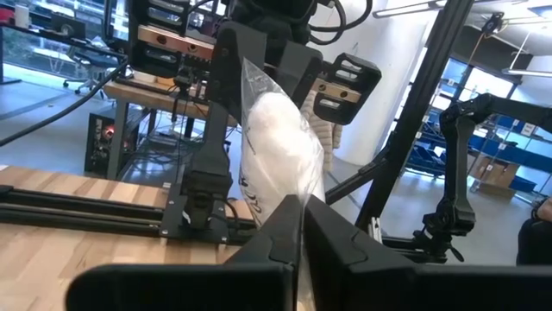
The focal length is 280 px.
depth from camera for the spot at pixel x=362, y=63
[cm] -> 21.6 cm
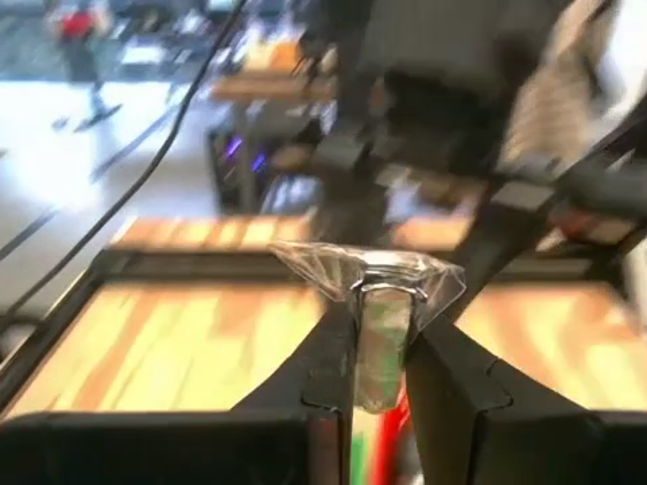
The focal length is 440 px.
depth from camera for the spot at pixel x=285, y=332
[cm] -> 54.8 cm
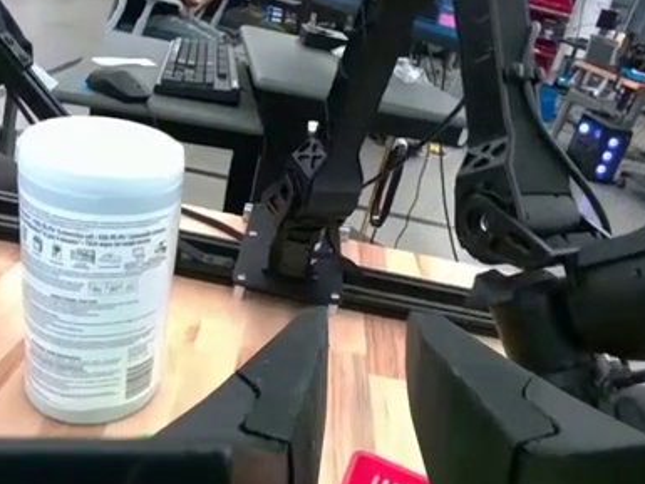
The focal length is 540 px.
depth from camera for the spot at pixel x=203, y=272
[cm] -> 62.1 cm
